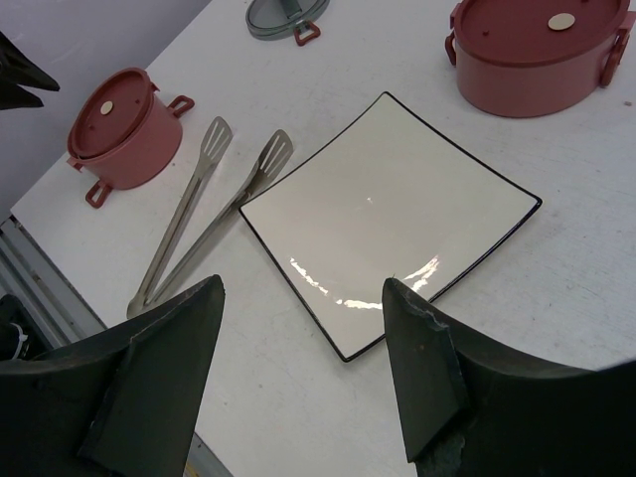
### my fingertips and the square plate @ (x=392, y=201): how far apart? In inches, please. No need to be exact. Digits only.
10

